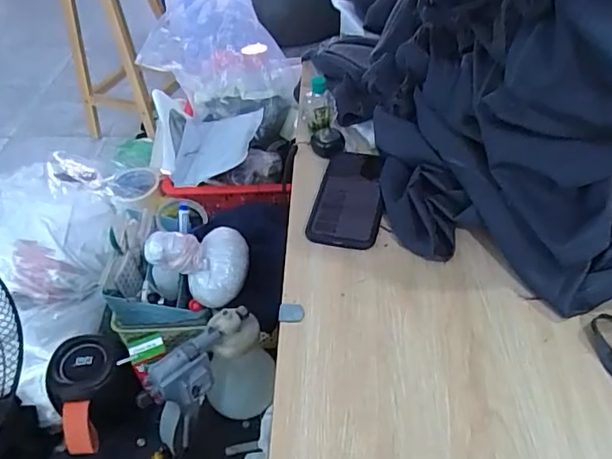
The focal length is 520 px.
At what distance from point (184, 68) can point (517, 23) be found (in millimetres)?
837

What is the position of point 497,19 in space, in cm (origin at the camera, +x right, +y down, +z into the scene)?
(18.1, -19.8, 48.8)

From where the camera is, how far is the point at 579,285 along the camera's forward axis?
0.493 m

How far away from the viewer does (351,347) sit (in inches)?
18.72

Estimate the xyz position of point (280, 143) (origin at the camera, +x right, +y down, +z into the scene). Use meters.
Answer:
(-0.052, -0.178, 1.080)

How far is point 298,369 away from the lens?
46.9 centimetres

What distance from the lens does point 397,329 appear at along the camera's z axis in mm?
484

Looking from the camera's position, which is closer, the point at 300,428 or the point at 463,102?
the point at 300,428

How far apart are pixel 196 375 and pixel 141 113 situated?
1763 millimetres

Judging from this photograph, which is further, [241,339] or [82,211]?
[82,211]

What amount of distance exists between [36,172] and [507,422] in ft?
4.653

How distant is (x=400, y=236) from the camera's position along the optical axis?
0.565 m

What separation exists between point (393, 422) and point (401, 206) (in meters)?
0.239

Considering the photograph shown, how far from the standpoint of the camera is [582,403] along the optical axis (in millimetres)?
431

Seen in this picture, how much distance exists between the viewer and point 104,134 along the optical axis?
7.924 ft

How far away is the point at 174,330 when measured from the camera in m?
0.837

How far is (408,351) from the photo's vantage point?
469mm

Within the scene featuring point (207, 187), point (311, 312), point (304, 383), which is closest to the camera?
point (304, 383)

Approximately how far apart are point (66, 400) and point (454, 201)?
0.576 m

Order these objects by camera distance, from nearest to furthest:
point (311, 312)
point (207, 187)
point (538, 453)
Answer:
point (538, 453) → point (311, 312) → point (207, 187)

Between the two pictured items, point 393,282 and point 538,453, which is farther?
point 393,282

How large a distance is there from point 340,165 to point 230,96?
55.8 cm

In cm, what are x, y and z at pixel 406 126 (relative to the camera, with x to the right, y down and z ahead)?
(12.4, -12.7, 64.0)
